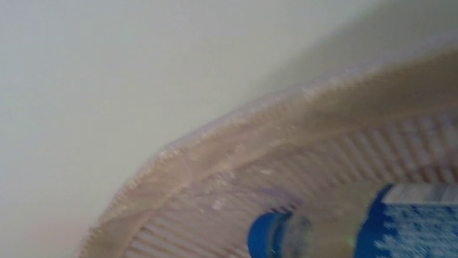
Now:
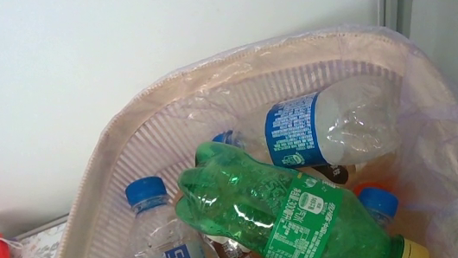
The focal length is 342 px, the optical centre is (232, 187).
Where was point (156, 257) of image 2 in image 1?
out of view
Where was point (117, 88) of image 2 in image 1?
[168, 114]
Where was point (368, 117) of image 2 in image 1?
out of view
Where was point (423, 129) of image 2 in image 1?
out of view
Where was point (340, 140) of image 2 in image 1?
out of view
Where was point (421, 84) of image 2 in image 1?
out of view
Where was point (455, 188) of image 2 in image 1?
out of view
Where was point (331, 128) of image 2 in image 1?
out of view
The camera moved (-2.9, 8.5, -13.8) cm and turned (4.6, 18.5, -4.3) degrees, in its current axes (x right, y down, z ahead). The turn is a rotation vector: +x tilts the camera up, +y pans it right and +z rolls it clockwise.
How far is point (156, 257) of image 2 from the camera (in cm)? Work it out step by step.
Same point in image 1: out of view, so can't triangulate
Depth by eye ≈ 24.4 cm
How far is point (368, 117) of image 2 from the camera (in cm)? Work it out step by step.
Same point in image 1: out of view, so can't triangulate
Depth by eye ≈ 23.0 cm
